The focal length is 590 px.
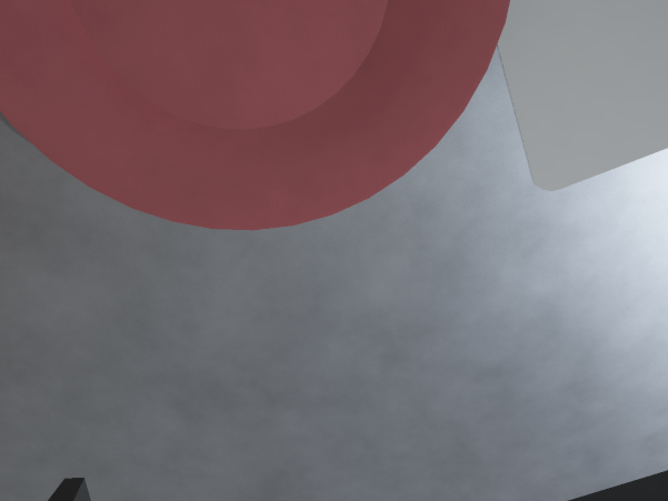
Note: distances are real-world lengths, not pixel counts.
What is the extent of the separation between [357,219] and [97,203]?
14.9 cm

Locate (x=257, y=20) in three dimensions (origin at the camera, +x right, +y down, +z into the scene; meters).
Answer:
(-0.037, -0.110, 0.285)

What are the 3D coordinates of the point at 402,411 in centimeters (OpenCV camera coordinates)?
(5.2, 12.1, 44.3)

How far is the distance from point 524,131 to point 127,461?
0.373 meters

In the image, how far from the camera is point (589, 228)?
36.4cm

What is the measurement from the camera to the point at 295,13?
28.4cm

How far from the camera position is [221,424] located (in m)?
0.440

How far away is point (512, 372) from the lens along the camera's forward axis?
1.403 feet

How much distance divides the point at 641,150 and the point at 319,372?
0.811ft

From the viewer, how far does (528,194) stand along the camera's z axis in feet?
1.146

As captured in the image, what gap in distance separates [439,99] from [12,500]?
1.481 ft

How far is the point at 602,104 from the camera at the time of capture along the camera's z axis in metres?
0.322

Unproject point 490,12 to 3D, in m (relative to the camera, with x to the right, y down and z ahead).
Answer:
(0.073, -0.111, 0.279)

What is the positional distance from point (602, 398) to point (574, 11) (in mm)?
289

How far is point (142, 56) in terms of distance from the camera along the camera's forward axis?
0.955 ft

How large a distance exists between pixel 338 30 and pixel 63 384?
11.84 inches

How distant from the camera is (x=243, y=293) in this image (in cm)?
37.7

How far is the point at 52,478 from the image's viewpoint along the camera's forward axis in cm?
46.2
